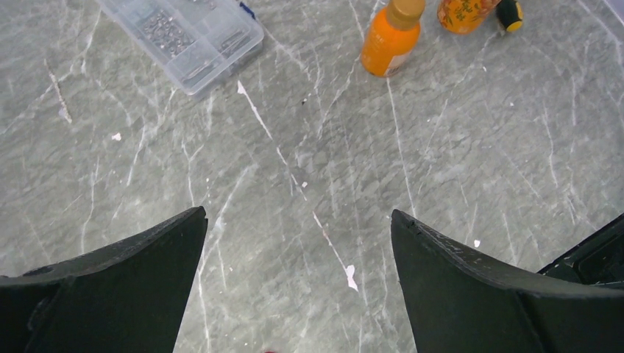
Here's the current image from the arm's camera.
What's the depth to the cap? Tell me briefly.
Close to 14.0 in.
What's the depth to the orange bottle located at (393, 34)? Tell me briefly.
Close to 15.1 in.
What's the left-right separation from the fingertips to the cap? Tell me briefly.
For the cap: 4.3 in to the right.
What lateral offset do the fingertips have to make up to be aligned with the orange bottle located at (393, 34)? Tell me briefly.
Close to 4.0 in to the right.
